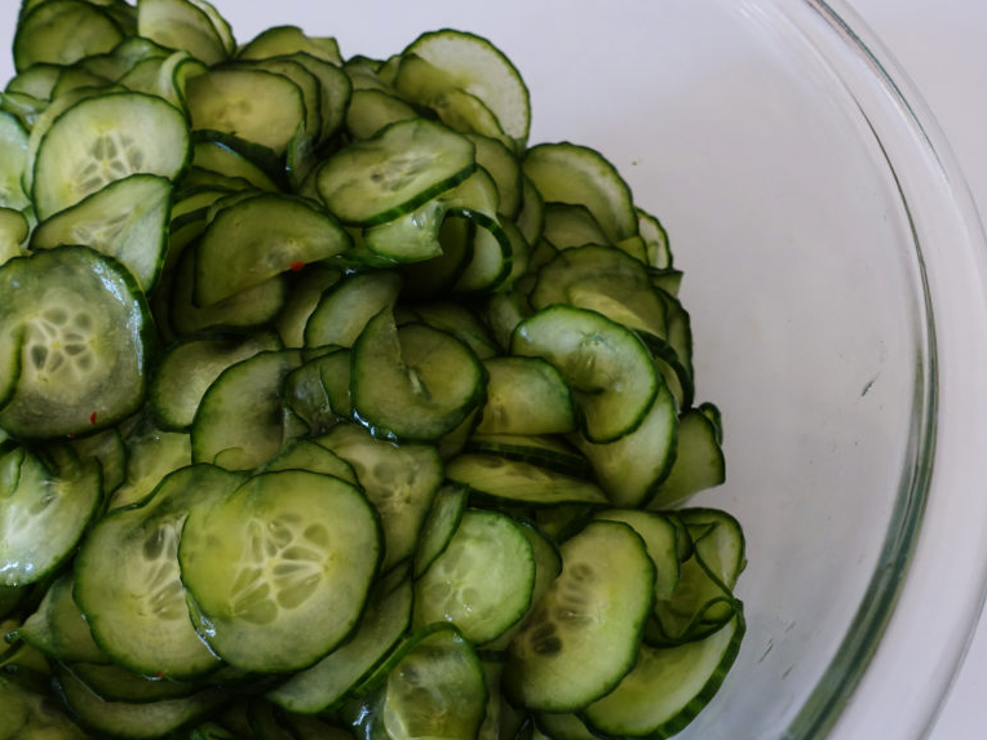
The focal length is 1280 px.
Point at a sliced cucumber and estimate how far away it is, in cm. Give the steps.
Pixel: (150, 576)
Endpoints: (131, 669), (172, 474)
Apparent span = sqrt((172 - 131)**2 + (669 - 474)**2) = 199 px
Actual span ~ 4.0 cm
Distance = focal length * actual span / apparent span = 1280 * 4.0 / 199 = 25.7 cm
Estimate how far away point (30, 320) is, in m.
0.27
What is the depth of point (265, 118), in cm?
30.4
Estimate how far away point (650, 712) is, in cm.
27.0
